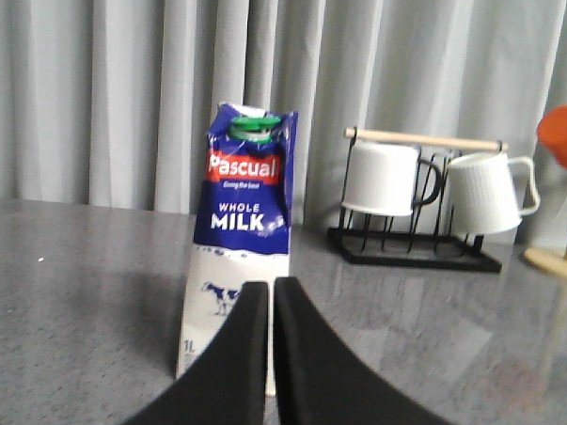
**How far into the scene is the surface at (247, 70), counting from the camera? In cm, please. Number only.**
71.6

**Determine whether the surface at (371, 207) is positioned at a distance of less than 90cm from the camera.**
Yes

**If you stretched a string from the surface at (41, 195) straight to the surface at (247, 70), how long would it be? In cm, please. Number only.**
38.8

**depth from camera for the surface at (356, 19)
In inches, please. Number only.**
26.8

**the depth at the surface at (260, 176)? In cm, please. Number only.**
31.2

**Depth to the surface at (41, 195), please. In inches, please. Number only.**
29.4

